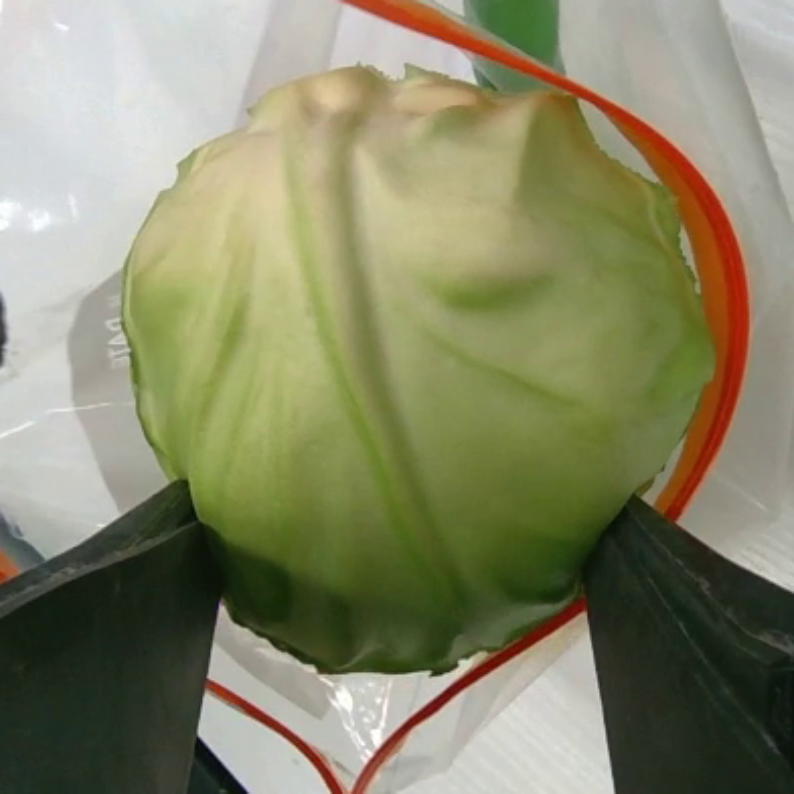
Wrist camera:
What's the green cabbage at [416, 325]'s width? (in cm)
That'd be about 8.1 centimeters.
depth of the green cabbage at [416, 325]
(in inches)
That's 4.3 inches.
